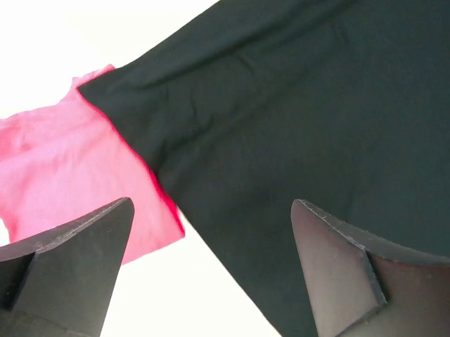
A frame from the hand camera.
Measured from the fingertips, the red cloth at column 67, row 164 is 27 cm away.
